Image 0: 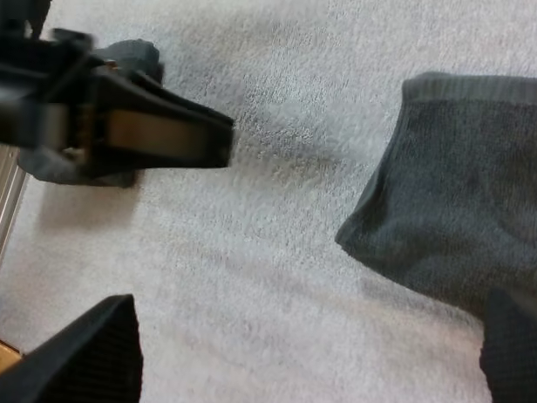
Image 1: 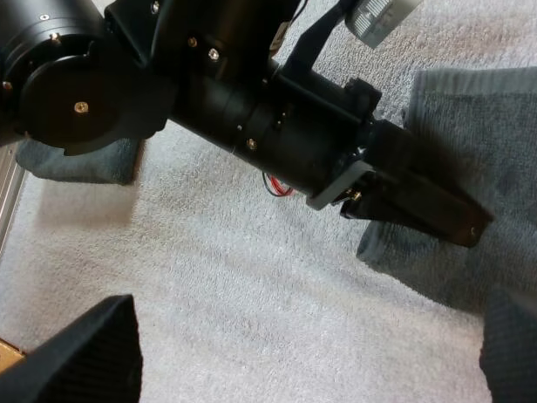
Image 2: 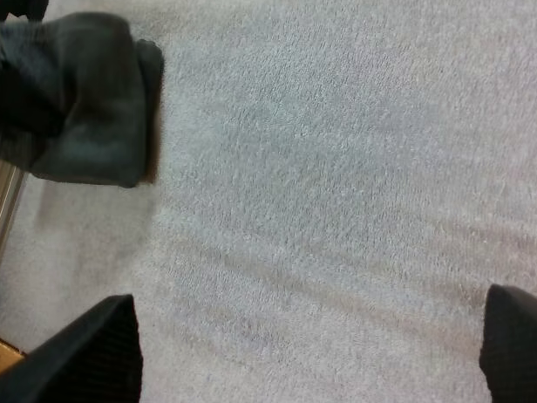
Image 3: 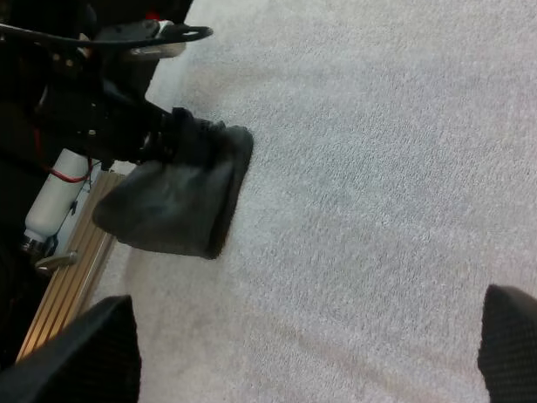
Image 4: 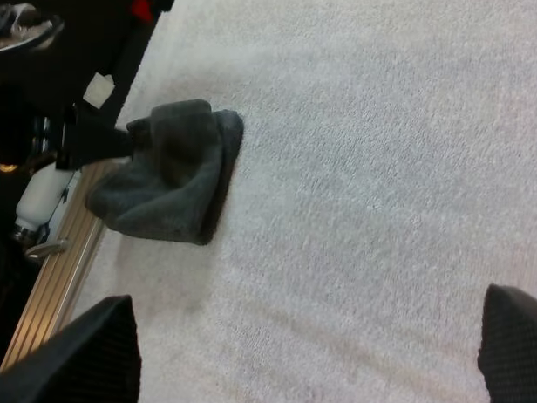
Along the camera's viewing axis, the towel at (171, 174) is 55.4 cm out.
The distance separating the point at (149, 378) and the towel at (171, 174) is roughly 20.5 cm.
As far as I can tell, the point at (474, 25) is 44.6 cm from the camera.
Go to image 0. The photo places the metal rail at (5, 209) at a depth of 62.4 cm.
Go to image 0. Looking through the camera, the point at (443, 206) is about 34.4 cm away.
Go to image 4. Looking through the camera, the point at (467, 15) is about 45.4 cm away.
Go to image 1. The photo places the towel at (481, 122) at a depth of 34.0 cm.
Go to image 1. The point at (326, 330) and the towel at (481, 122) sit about 17.6 cm from each other.
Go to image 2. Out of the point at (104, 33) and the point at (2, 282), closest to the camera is the point at (104, 33).
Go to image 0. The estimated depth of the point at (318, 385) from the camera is 37.6 cm.
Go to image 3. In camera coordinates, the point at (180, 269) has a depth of 57.2 cm.
